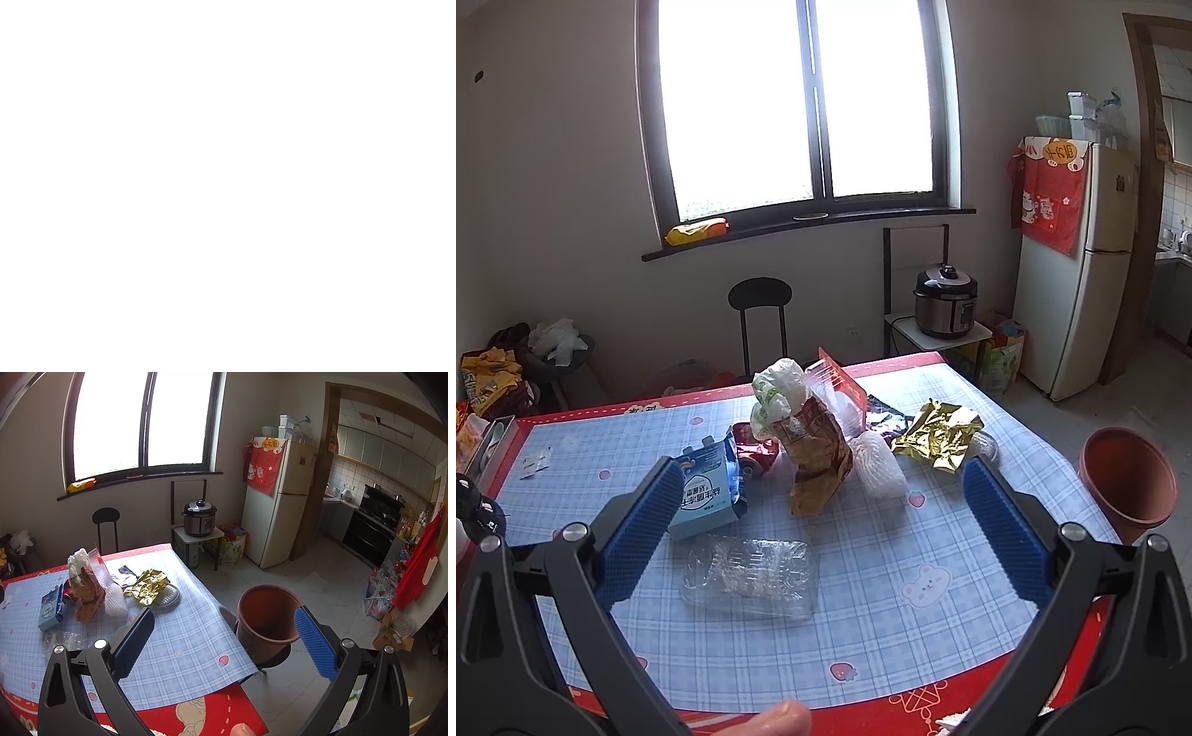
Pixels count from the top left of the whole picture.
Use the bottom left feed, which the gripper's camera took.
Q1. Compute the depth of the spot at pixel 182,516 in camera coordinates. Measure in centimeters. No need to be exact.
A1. 166 centimeters

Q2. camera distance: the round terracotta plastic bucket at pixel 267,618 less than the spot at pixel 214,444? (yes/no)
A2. yes

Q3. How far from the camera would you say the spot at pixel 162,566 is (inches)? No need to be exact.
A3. 25 inches

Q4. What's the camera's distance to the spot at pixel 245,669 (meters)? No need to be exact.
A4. 0.33 meters

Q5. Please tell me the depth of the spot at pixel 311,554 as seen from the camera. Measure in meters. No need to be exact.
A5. 2.30 meters

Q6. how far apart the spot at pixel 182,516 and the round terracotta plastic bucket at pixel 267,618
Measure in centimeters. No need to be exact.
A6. 132 centimeters

